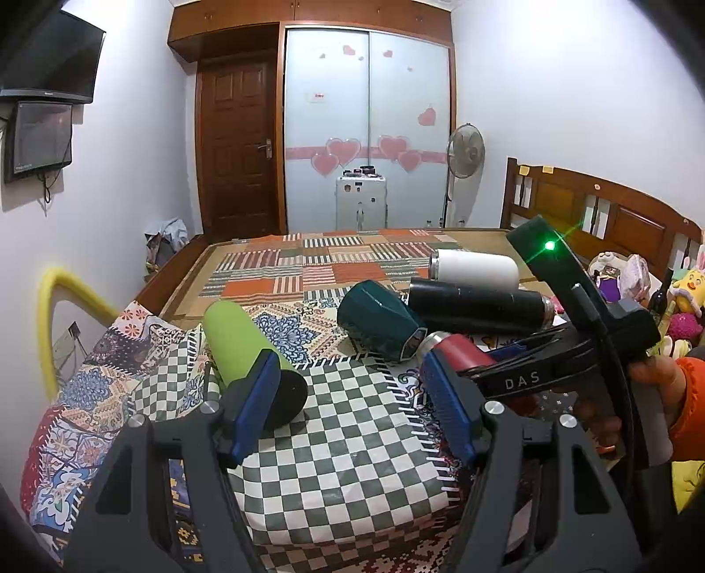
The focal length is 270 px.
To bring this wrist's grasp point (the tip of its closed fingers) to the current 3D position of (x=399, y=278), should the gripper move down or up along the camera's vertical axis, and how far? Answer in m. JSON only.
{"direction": "up", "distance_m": 0.053}

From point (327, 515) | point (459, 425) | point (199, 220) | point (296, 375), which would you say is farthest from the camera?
point (199, 220)

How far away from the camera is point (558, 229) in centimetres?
120.7

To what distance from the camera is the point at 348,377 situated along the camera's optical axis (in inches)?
10.81

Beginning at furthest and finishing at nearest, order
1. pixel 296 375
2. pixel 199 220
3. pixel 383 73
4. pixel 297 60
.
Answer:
pixel 199 220
pixel 383 73
pixel 297 60
pixel 296 375

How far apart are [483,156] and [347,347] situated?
6.731 ft

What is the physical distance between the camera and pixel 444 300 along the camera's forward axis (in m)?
0.32

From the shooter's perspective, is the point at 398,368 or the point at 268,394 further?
the point at 398,368

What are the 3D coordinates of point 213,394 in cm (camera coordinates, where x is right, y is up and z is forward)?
(-13.2, -10.5, 21.6)

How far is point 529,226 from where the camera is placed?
145mm

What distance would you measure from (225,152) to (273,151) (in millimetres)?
505

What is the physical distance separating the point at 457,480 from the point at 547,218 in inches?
64.91

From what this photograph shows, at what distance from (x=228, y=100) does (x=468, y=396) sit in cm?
300.1

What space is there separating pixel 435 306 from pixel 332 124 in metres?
2.08

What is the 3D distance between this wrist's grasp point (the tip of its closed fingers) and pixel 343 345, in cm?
20.0

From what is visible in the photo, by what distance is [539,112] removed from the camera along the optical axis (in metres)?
1.12

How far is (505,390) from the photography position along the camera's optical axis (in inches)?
5.24

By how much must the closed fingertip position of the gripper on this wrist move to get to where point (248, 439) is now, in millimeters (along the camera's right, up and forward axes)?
(-32, -13, -61)

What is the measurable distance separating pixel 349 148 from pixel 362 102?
42.9 centimetres

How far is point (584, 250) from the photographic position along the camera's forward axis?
1.04m

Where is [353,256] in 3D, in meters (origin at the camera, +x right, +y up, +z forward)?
(0.003, 0.111, 1.128)

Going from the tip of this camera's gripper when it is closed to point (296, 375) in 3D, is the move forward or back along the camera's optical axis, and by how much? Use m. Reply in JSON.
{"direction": "forward", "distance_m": 0.077}

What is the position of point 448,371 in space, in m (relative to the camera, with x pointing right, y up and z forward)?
(0.037, -0.034, 0.096)

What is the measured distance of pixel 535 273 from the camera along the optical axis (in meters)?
0.14

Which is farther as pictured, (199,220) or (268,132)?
(199,220)

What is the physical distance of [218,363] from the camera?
0.737 ft

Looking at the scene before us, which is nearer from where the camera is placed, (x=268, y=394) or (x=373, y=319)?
(x=268, y=394)
